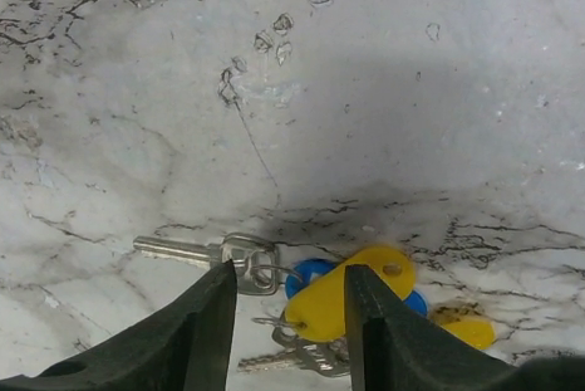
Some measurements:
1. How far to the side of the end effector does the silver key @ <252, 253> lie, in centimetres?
Left: 1.3 centimetres.
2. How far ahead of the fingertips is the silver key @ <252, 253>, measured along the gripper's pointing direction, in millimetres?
14 millimetres.
